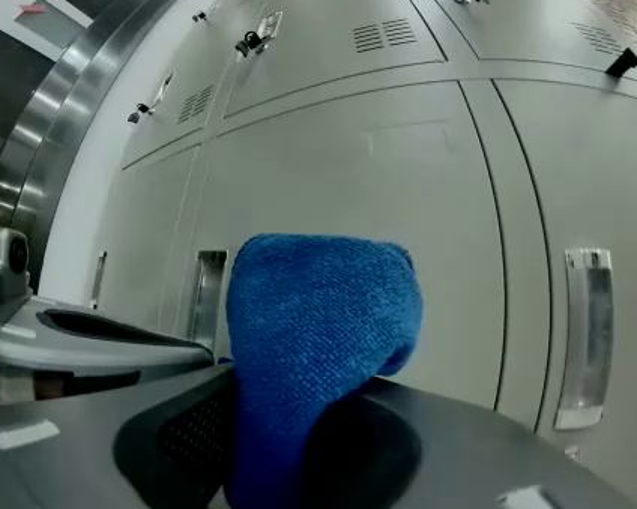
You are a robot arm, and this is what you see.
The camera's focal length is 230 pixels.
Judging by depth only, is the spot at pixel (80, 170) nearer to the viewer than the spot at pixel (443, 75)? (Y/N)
N
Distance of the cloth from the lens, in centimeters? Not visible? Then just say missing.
6.7 centimetres
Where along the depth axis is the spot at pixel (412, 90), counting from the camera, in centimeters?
17.0 centimetres
